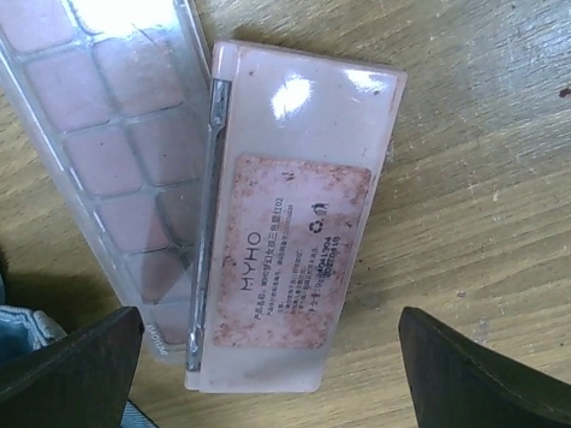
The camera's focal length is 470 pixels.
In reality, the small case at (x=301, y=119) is 0.04 meters wide.
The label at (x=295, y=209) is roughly 0.04 meters across.
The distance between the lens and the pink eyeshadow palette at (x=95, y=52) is 0.12 meters.
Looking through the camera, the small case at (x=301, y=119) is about 0.11 meters away.
